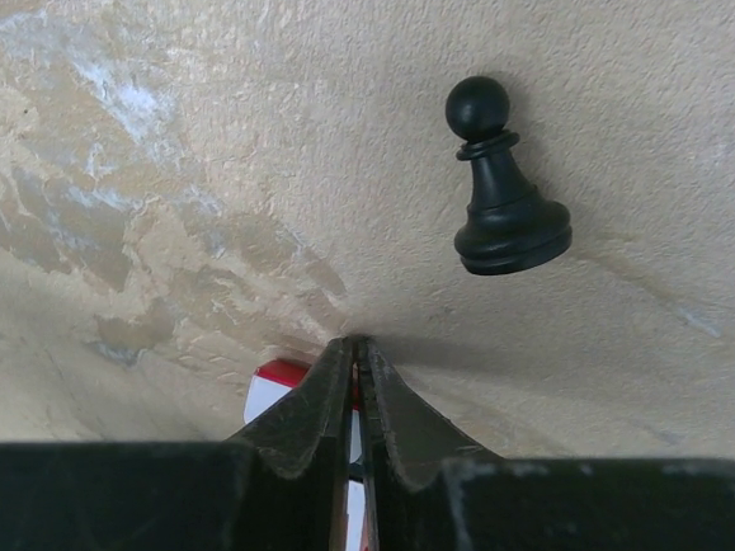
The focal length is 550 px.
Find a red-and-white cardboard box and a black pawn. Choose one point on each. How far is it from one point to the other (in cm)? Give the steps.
Red-and-white cardboard box: pixel (278, 376), depth ~ 15.4 cm
Black pawn: pixel (514, 236), depth ~ 9.4 cm
Gap in the image plane ~ 5.9 cm
Depth gap = 15.4 - 9.4 = 6.0 cm
Straight-line distance = sqrt(gap in the image plane**2 + depth gap**2) = sqrt(5.9**2 + 6.0**2) = 8.4 cm
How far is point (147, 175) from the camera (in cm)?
13.8
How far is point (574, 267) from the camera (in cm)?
11.4
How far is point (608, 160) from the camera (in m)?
0.099
